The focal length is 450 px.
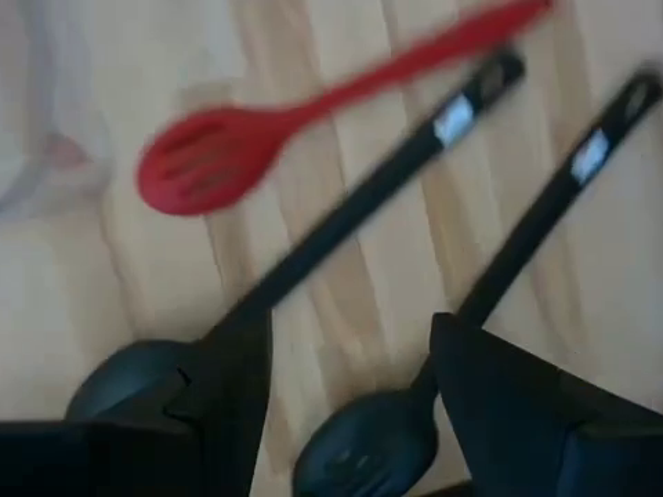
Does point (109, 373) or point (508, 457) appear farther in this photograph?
point (109, 373)

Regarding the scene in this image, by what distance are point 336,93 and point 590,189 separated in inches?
6.94

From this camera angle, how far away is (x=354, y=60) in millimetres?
263

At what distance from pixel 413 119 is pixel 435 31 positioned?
0.054 metres

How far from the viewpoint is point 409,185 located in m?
0.273

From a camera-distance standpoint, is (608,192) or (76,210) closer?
(76,210)

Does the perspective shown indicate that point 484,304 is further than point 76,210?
Yes

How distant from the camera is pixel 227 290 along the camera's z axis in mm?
259

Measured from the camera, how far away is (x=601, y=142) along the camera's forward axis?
0.930 ft

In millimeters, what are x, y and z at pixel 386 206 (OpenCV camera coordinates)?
(32, -25, 272)

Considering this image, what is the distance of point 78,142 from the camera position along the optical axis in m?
0.240

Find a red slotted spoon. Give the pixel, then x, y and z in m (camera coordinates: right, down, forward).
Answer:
(200, 166), at (-0.072, -0.045, 0.243)

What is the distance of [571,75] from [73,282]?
0.325 meters

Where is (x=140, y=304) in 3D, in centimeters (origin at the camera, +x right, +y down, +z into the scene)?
(-11.0, 3.2, 25.1)

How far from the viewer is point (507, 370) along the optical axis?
75 mm

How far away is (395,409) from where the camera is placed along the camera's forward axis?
26.3 centimetres

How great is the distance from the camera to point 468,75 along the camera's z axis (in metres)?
0.272

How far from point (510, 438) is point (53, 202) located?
253mm
